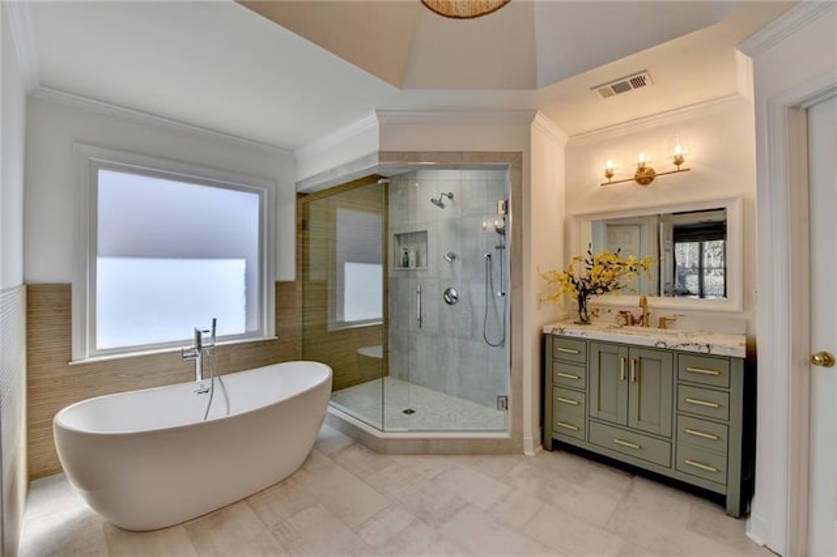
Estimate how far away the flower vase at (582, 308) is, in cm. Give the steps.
Endpoints: (583, 291), (583, 324)
Physical span: about 26.6 cm
Span in pixels = 324 - 291 = 33 px
Focal length: about 350 px
Distance = focal length * physical span / span in pixels = 350 * 26.6 / 33 = 282.1 cm
